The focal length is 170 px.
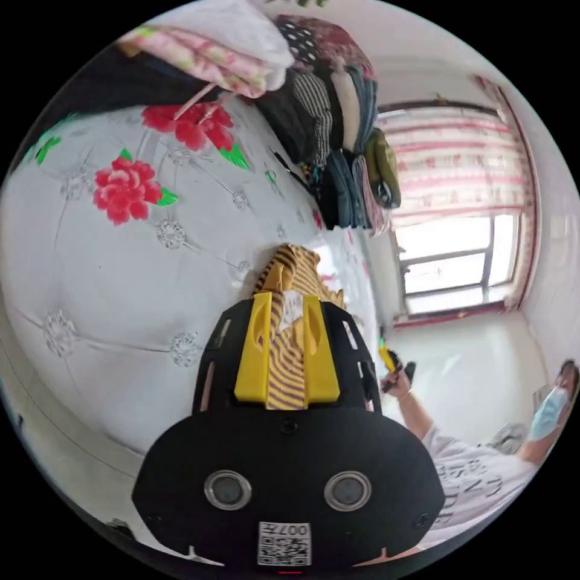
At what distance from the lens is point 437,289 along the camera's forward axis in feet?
8.23

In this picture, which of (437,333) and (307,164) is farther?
(437,333)

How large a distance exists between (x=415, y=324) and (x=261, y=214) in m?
3.32

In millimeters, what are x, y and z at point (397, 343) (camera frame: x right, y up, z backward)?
(1978, -924, -2791)

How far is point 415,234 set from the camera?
2105 mm

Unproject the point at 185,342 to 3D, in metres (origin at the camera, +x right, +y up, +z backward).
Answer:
(-0.133, -0.059, -0.180)

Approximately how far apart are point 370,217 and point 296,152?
469 mm

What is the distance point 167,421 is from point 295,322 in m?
0.30

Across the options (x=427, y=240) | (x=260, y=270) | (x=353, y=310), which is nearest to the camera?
(x=260, y=270)

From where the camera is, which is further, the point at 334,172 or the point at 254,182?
the point at 334,172

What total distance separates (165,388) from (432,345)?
351.1 centimetres

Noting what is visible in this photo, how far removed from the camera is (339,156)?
59.7 centimetres

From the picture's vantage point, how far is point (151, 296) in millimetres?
153

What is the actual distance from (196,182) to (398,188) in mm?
814

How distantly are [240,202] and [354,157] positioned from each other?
653 millimetres

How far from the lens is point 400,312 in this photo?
2.75m

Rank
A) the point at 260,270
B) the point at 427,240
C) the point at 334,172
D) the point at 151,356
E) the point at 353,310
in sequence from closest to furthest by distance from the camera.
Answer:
the point at 151,356 < the point at 260,270 < the point at 334,172 < the point at 353,310 < the point at 427,240

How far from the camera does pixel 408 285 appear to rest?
2.72 m

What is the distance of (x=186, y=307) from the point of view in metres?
0.19

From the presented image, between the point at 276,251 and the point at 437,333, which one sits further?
the point at 437,333

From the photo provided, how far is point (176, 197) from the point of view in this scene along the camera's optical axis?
0.19 m

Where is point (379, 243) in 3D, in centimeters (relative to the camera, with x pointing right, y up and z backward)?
(122.7, 72.5, -217.8)

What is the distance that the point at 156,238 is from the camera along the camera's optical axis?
0.17m
